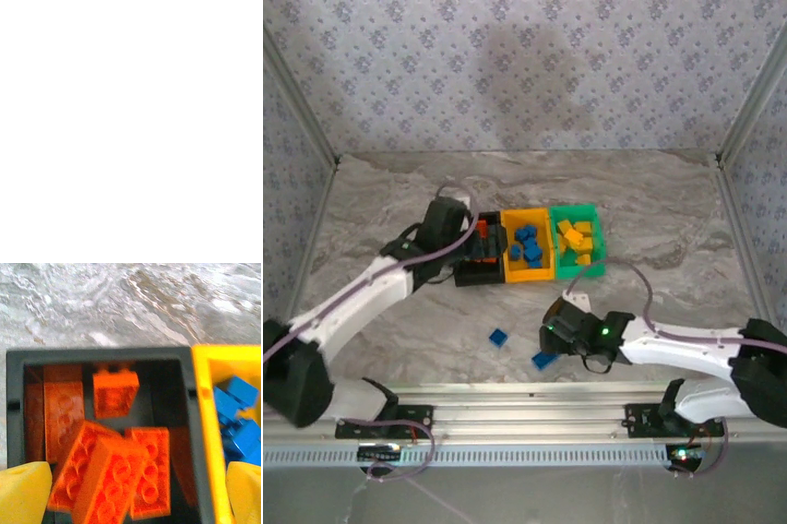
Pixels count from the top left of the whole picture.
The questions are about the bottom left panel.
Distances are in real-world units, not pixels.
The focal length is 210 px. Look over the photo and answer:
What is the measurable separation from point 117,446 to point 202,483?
0.197 feet

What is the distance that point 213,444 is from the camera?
0.459ft

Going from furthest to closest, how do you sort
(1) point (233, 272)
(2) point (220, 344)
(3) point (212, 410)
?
(1) point (233, 272) > (2) point (220, 344) > (3) point (212, 410)

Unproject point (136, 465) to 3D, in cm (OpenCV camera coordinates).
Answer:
(0.4, 4.9, 14.4)

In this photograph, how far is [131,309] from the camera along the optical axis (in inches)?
9.18

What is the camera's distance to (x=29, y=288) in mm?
216

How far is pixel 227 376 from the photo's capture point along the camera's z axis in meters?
0.206

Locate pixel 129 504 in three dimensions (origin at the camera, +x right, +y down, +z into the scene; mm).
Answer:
(-1, 78, 149)

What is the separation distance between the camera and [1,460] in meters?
0.187

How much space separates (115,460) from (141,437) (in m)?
0.038

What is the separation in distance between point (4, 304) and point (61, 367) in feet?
0.410

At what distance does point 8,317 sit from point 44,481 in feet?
0.597

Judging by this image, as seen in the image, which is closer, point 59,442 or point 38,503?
point 38,503

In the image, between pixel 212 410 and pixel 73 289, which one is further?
pixel 73 289

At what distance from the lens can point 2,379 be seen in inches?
7.78

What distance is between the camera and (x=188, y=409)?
142 millimetres

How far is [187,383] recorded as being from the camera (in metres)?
0.145
